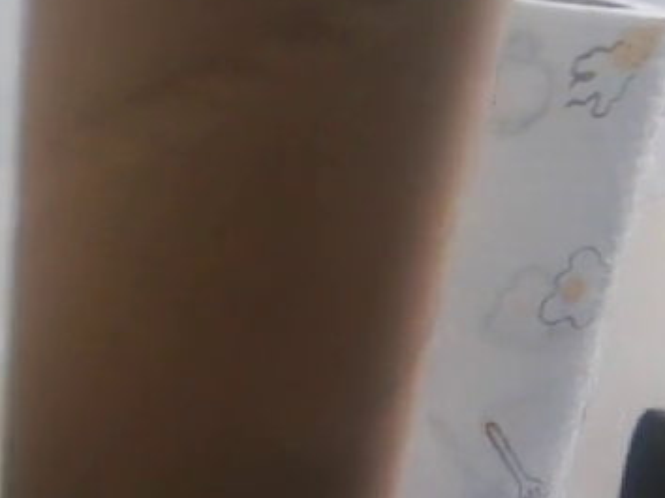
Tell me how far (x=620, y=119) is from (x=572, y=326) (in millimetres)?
59

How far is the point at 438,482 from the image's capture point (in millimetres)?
277

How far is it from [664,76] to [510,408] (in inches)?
3.90

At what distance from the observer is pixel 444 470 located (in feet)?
0.905

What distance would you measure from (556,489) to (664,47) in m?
0.138

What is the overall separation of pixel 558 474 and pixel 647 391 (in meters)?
0.343

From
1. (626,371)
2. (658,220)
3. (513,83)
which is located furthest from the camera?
(658,220)

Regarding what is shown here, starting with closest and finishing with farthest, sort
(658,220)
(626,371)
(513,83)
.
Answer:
(513,83), (626,371), (658,220)

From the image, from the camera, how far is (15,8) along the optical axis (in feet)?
1.509

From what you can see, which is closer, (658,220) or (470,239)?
(470,239)

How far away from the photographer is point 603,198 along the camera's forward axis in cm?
25.6

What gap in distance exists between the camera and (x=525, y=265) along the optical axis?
0.258m

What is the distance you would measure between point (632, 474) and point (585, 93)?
0.137 metres

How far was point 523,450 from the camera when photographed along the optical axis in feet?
0.913

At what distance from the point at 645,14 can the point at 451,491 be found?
5.59 inches

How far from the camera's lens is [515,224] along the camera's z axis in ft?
0.828

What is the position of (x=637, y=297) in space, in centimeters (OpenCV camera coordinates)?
(24.1, 3.9, 76.1)

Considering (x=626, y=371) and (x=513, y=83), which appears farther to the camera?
(x=626, y=371)

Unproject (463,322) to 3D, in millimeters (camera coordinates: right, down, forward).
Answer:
(36, 20, 259)

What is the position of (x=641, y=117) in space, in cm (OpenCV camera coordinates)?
(8.0, -3.4, 25.1)

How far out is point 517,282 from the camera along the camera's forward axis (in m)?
0.259

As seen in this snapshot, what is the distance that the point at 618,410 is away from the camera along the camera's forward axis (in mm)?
581

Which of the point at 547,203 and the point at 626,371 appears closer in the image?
the point at 547,203
